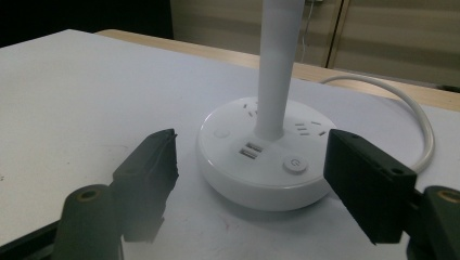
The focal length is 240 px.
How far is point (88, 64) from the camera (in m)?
0.38
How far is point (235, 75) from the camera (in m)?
0.34
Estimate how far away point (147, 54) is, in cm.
41.1
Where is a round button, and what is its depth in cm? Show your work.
Pixel: (294, 163)
Edge pixels: (284, 164), (307, 164)
Span in the image = 307 - 284 = 23 px
Real span ~ 1.5 cm
Distance from the camera = focal length * real span / span in the image = 240 * 1.5 / 23 = 15.7 cm
